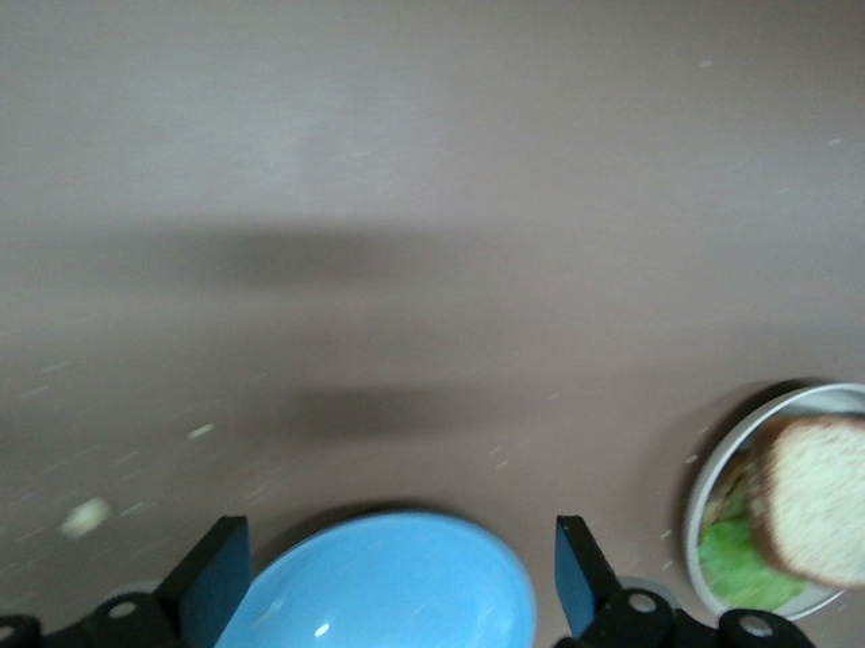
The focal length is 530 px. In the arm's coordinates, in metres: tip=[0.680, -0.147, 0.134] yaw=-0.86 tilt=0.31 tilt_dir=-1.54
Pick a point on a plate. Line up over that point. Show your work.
Plate: pixel (835, 397)
Where the gripper would land: (356, 371)
Gap right in the image ≈ 0.354 m
Gap up in the image ≈ -0.058 m
Image right, in the arm's axes = (cos(yaw), sin(yaw)) = (cos(-0.86), sin(-0.86)) = (0.652, -0.758)
Image up, in the arm's axes = (-sin(yaw), cos(yaw)) = (0.758, 0.652)
Move = gap right · image right + gap up · image up = 0.354 · (0.652, -0.758) + (-0.058) · (0.758, 0.652) = (0.187, -0.306) m
New position = tip + move = (0.680, -0.147) + (0.187, -0.306) = (0.867, -0.453) m
Length of the move = √(0.187² + (-0.306)²) = 0.359 m
Lined up to begin with (within 0.02 m)? 0.359 ≥ 0.02, so no
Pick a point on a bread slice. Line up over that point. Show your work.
Bread slice: pixel (806, 466)
Where the gripper would land: (356, 371)
Gap right in the image ≈ 0.306 m
Gap up in the image ≈ -0.094 m
Image right, in the arm's axes = (cos(yaw), sin(yaw)) = (cos(-0.86), sin(-0.86)) = (0.652, -0.758)
Image up, in the arm's axes = (-sin(yaw), cos(yaw)) = (0.758, 0.652)
Move = gap right · image right + gap up · image up = 0.306 · (0.652, -0.758) + (-0.094) · (0.758, 0.652) = (0.128, -0.293) m
New position = tip + move = (0.680, -0.147) + (0.128, -0.293) = (0.808, -0.440) m
Length of the move = √(0.128² + (-0.293)²) = 0.320 m
Lined up to begin with (within 0.02 m)? 0.320 ≥ 0.02, so no
